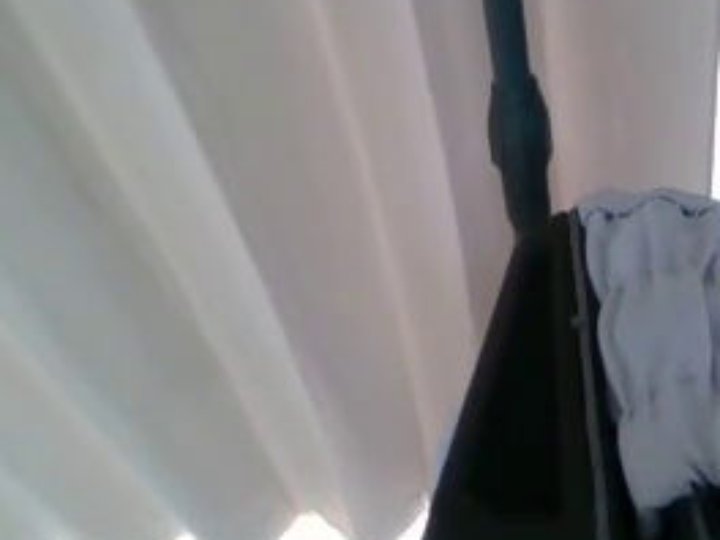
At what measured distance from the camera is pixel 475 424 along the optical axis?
0.314ft

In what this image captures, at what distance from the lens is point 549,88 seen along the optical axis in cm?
70.5

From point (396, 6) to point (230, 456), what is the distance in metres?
0.635

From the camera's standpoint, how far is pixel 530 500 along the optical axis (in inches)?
3.25

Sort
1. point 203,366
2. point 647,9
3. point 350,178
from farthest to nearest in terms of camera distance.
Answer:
point 203,366, point 350,178, point 647,9

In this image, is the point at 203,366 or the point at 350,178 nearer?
the point at 350,178

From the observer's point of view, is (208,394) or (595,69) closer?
(595,69)

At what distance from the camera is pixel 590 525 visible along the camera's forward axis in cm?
7.9

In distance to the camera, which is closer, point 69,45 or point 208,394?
point 69,45

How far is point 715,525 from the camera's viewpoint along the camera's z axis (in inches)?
3.00

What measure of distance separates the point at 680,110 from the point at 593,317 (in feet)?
2.021

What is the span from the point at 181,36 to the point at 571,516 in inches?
23.65

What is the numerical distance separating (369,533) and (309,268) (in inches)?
19.78

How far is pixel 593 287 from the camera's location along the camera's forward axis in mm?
107

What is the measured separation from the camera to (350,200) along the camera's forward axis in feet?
2.538

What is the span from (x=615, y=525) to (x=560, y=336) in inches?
1.06

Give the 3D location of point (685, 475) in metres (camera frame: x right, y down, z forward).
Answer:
(0.030, 0.019, 0.080)

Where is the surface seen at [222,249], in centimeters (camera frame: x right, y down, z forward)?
(-11.1, -1.8, 78.9)

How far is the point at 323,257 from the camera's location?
81.1cm

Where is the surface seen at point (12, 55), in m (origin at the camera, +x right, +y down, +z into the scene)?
(-0.236, -0.150, 0.682)

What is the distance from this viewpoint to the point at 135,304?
879mm

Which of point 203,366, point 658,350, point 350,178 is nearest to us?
point 658,350

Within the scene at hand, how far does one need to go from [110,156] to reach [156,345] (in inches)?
9.46
